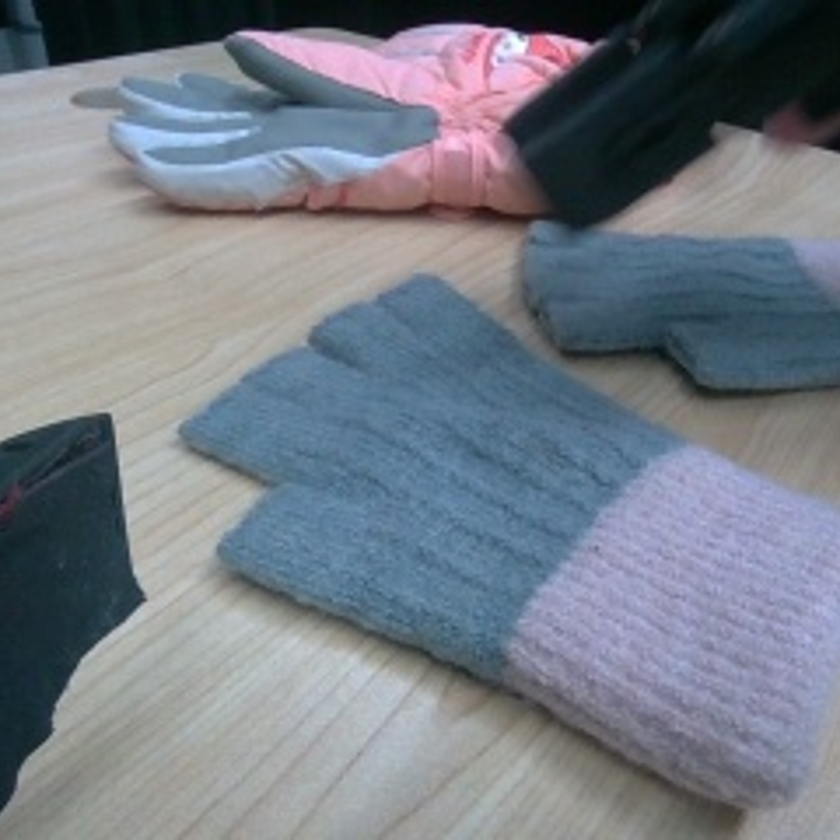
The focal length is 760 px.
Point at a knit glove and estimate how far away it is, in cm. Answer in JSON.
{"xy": [484, 516], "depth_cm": 16.9}
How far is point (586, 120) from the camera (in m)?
0.161
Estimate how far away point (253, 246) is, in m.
0.294
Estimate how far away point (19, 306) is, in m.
0.249
